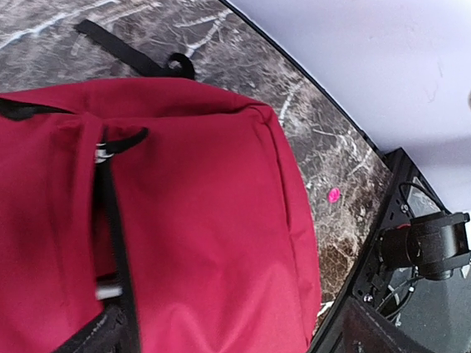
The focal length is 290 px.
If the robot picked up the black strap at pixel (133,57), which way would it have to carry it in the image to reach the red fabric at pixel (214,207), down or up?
down
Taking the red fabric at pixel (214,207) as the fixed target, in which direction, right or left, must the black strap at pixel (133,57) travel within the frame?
right
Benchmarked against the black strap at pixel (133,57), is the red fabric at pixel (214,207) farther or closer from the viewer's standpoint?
closer
